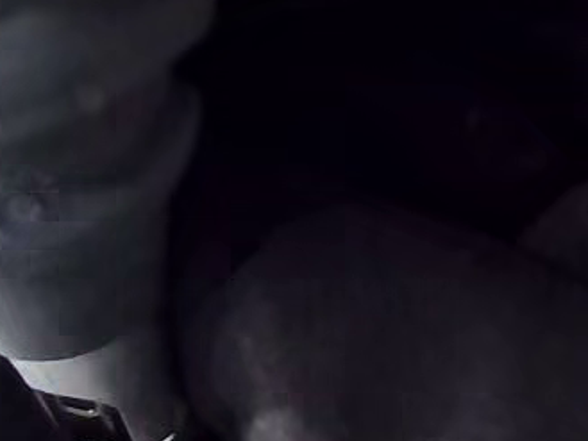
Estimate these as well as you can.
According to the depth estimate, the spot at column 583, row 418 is 7.9 cm from the camera.
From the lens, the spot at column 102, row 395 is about 7.4 cm away.
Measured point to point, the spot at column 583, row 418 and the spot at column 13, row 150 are 8.3 cm apart.
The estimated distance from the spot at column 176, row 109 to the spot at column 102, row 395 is 4.2 cm.
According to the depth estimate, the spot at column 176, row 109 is 6.8 cm from the camera.
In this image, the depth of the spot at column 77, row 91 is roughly 5.7 cm.
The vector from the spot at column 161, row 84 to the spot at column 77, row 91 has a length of 1.0 cm.
